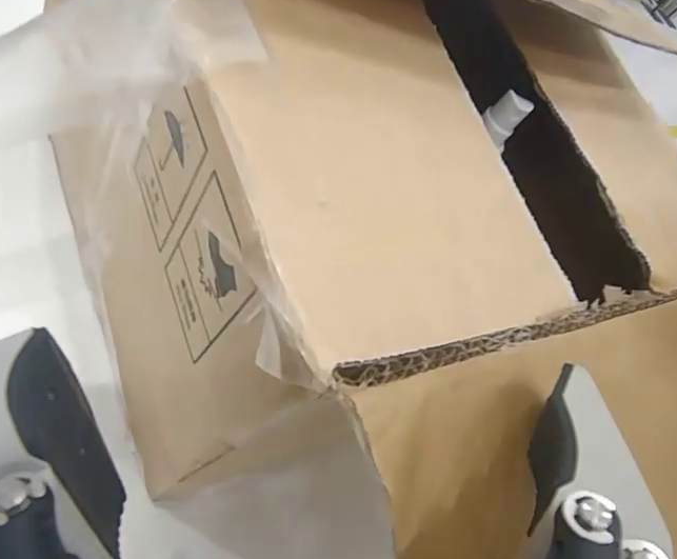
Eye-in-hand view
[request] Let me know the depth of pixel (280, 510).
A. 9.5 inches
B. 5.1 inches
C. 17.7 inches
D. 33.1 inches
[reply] A
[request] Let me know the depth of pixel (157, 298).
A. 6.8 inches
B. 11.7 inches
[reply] A
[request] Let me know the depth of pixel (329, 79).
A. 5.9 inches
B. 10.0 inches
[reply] A
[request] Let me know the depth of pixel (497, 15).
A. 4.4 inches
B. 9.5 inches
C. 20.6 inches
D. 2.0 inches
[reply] B
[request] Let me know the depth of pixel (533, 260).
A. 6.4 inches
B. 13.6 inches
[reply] A
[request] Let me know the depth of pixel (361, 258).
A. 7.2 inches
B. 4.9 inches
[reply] B
